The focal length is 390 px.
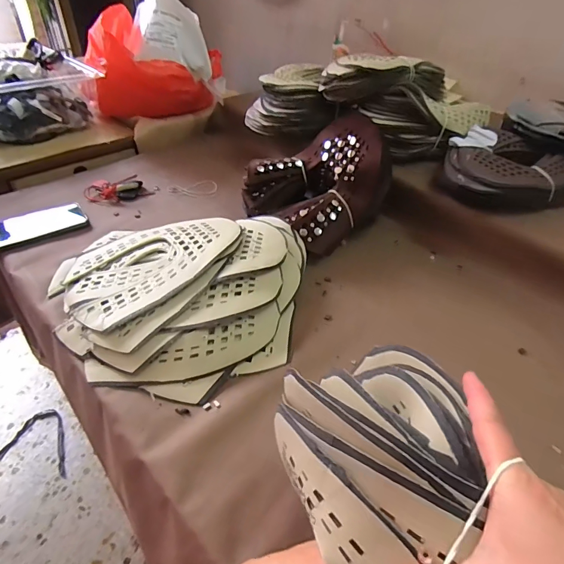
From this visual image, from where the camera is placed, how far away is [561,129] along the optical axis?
0.767 m

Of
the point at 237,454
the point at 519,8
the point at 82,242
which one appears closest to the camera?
the point at 237,454

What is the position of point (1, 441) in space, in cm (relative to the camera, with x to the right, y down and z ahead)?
(-77.7, 44.2, 109.0)

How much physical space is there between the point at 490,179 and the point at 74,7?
1400 millimetres

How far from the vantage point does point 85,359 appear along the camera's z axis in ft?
1.586

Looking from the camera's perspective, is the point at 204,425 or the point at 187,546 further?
the point at 204,425

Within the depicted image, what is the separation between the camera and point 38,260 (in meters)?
0.619

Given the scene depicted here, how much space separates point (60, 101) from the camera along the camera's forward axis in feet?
2.774

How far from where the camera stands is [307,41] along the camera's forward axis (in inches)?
49.13

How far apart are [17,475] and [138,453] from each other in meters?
0.884

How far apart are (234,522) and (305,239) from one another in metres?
0.400

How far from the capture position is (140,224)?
71.2 centimetres

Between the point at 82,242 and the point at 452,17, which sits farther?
the point at 452,17

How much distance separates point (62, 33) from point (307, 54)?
0.923 m

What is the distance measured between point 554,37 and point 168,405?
3.672 feet

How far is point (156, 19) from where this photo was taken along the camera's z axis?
35.36 inches

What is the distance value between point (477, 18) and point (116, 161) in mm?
943

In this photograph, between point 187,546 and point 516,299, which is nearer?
point 187,546

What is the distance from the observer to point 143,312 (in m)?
0.494

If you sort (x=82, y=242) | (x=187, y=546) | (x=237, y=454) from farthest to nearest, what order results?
(x=82, y=242)
(x=237, y=454)
(x=187, y=546)

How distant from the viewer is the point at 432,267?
658 mm

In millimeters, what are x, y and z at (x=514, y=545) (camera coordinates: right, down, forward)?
(109, 123, 184)

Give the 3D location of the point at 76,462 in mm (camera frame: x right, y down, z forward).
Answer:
(-551, 486, 1057)
